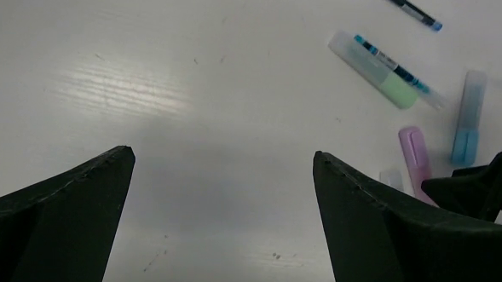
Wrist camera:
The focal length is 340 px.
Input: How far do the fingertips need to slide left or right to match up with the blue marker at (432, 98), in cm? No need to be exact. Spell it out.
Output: right: twenty-four centimetres
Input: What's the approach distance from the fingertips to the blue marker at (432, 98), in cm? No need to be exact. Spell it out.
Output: nineteen centimetres
